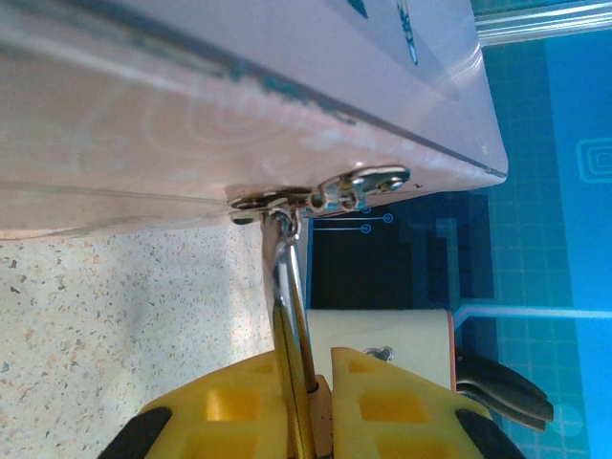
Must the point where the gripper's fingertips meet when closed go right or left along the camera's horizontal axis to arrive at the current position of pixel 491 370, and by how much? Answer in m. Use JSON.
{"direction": "right", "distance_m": 0.232}

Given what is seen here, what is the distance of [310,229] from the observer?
2.200ft

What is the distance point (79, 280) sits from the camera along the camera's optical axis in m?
0.173

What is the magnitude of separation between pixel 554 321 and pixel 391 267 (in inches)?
10.12

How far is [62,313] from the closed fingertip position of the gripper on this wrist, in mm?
130

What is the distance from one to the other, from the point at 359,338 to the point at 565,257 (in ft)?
1.259

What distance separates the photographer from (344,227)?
26.61 inches

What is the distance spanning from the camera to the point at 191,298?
26.7 cm

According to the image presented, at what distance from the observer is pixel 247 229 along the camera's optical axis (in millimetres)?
366

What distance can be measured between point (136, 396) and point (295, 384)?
18.3cm

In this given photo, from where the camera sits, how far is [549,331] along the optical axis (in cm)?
56.4

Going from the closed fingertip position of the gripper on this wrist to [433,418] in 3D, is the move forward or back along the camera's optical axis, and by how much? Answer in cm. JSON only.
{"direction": "back", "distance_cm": 3.2}

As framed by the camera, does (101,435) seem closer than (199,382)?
No

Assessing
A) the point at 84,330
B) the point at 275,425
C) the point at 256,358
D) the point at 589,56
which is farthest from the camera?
the point at 589,56

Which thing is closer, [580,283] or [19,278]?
[19,278]

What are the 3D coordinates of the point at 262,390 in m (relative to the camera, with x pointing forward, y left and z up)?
(0.069, 0.008, -0.030)

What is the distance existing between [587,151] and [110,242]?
27.91 inches

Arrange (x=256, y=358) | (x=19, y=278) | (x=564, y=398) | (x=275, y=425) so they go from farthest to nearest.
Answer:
(x=564, y=398) > (x=19, y=278) > (x=256, y=358) > (x=275, y=425)

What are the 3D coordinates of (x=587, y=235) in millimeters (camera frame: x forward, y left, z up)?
(577, -441, -11)

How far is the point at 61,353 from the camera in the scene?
163mm

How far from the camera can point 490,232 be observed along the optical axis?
2.014 ft

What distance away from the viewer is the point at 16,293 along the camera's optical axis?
14.4cm

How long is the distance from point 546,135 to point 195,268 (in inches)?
24.82

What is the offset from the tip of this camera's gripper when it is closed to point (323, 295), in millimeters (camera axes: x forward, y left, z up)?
(566, -30, -82)

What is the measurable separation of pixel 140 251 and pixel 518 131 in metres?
0.653

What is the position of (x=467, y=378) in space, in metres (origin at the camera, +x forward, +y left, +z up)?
(0.462, -0.201, -0.186)

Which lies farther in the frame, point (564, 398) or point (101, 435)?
point (564, 398)
